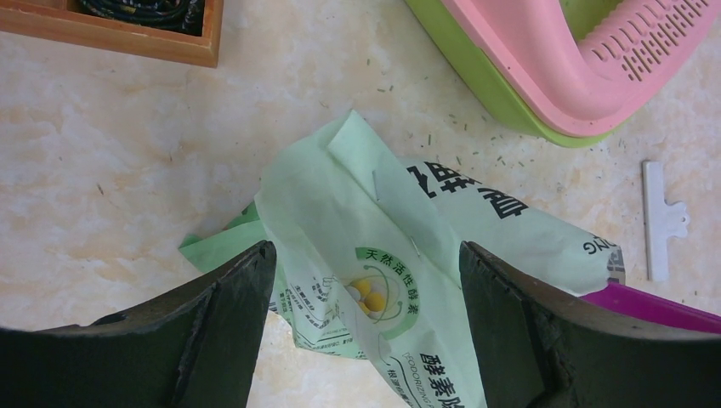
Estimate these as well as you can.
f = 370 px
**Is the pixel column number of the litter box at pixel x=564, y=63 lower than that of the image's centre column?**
no

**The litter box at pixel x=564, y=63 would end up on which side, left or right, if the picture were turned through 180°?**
left

